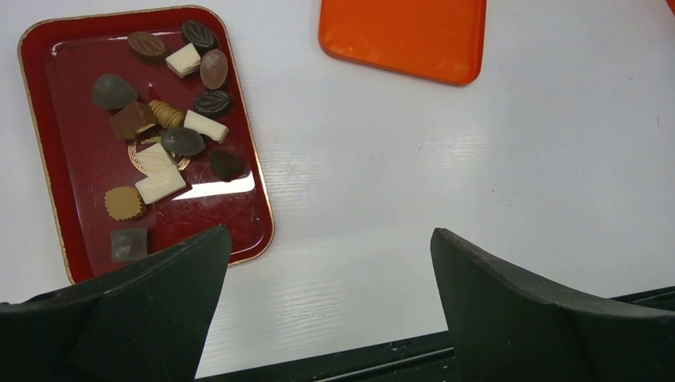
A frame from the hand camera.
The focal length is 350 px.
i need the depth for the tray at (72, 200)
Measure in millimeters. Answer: 291
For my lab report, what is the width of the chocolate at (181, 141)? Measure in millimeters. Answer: 36
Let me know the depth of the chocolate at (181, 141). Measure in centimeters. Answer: 29.8
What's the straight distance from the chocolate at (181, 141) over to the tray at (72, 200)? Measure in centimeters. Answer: 10.5
